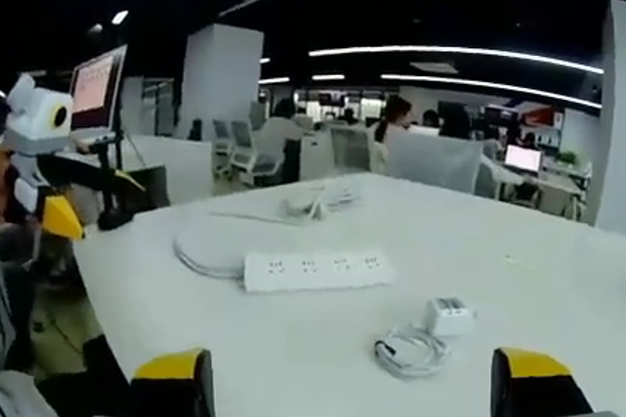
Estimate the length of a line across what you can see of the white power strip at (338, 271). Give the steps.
Physical size ≈ 20.3 cm
Edges: (244, 273), (392, 270)
Size in the image = sqrt((392 - 244)^2 + (273 - 270)^2) = 148 px
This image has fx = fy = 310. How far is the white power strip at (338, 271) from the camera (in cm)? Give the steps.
Distance from the camera = focal length * physical size / size in the image = 310 * 20.3 / 148 = 42.5 cm
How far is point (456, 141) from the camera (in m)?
1.300
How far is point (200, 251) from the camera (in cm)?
47.7
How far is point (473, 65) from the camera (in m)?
4.518
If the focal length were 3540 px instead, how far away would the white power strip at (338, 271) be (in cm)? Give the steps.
Distance from the camera = focal length * physical size / size in the image = 3540 * 20.3 / 148 = 485.6 cm
